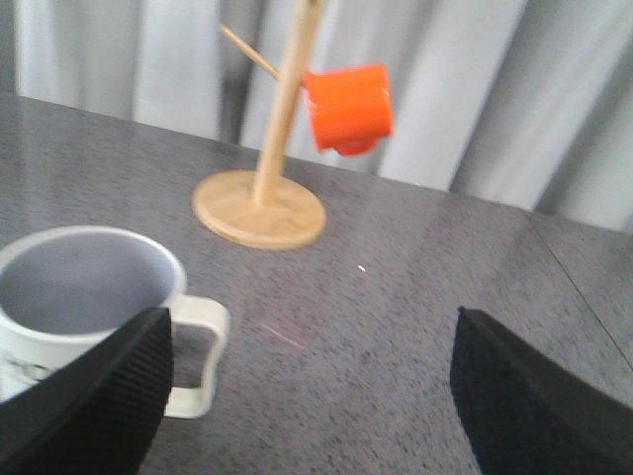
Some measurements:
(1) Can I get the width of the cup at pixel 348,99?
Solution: 7.0 centimetres
